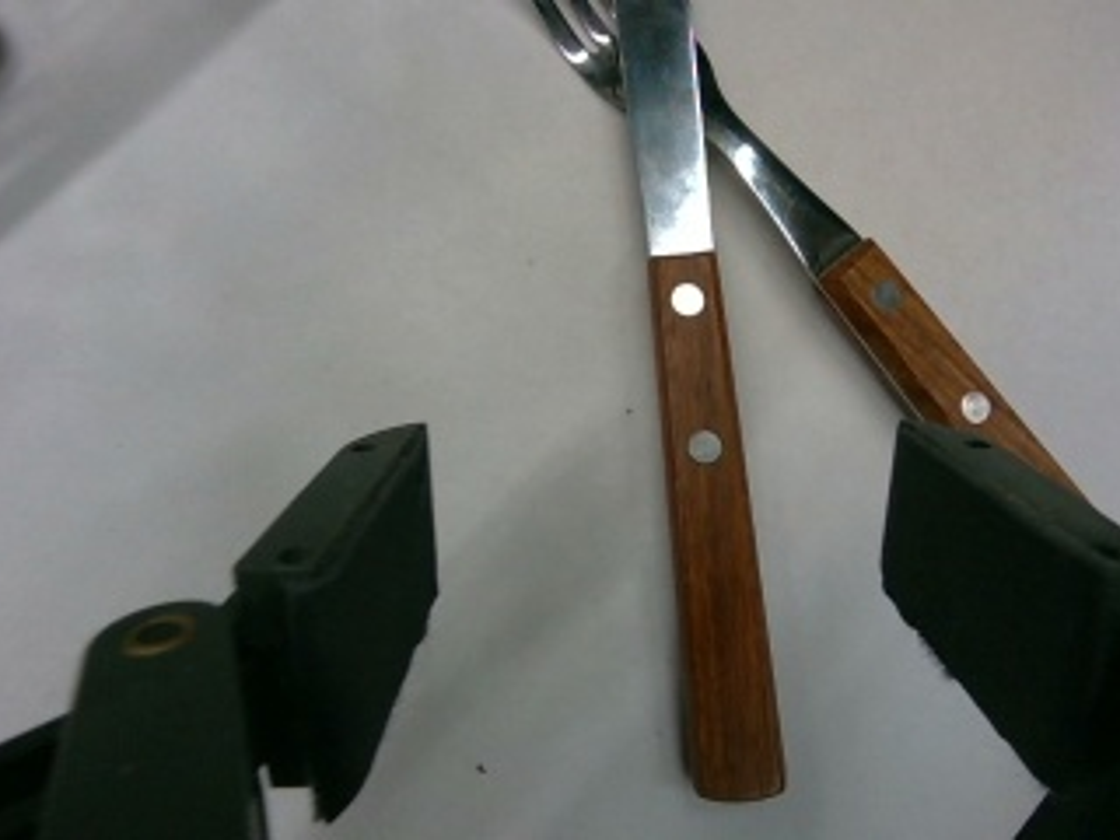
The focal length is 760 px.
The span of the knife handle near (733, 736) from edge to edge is 1.4 centimetres.
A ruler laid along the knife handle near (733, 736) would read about 9.7 centimetres.
